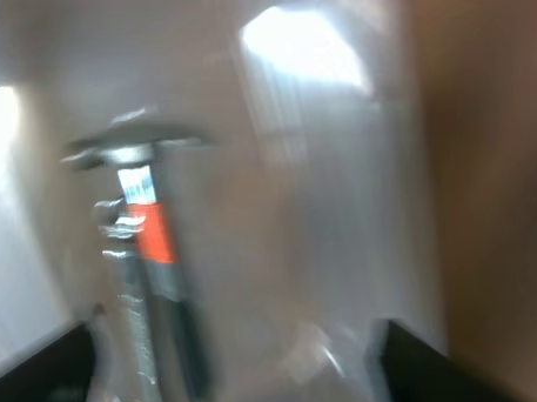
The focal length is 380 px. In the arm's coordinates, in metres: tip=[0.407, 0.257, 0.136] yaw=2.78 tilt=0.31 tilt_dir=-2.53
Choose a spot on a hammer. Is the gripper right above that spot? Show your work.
Hammer: at (125, 147)
Going straight down, the gripper lands at: (194, 223)
Gap right in the picture ≈ -0.040 m
Gap up in the picture ≈ 0.047 m
Picture right, in the arm's axes = (cos(yaw), sin(yaw)) = (cos(2.78), sin(2.78)) = (-0.935, 0.354)
Picture up, in the arm's axes = (-sin(yaw), cos(yaw)) = (-0.354, -0.935)
Move = gap right × picture right + gap up × picture up = -0.040 × (-0.935, 0.354) + 0.047 × (-0.354, -0.935) = (0.021, -0.058) m
Target = tip + move = (0.407, 0.257) + (0.021, -0.058) = (0.428, 0.199) m
Distance to move = √(0.021² + (-0.058)²) = 0.062 m
Lined up (within 0.02 m)? 0.062 ≥ 0.02, so no
